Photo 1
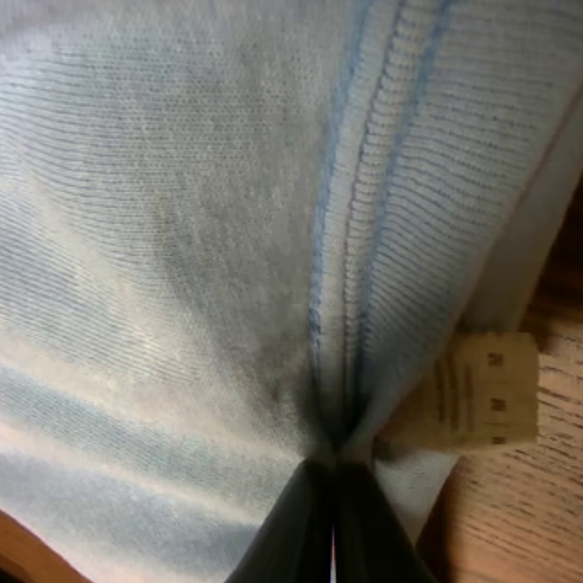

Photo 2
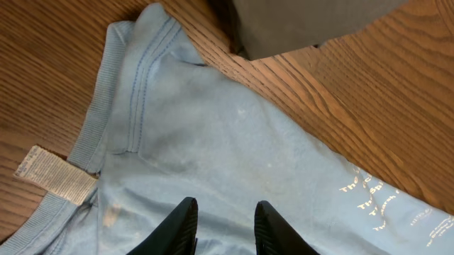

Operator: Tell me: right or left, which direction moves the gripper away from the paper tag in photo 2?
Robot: Right
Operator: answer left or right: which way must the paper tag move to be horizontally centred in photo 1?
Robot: Left
